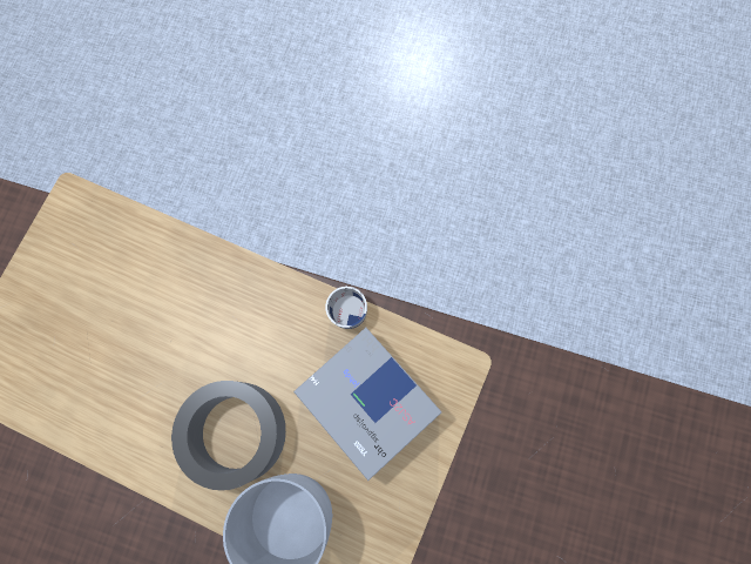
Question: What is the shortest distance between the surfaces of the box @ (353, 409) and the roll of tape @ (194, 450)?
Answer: 28 mm

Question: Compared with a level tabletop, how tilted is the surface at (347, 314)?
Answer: 0 deg

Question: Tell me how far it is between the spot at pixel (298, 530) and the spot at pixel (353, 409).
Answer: 143 mm

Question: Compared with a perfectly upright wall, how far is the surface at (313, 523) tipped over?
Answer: 90 deg

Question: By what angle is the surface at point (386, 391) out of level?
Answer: 0 deg

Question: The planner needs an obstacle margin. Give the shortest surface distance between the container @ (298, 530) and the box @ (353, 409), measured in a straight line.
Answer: 43 mm

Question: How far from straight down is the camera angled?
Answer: 12 deg

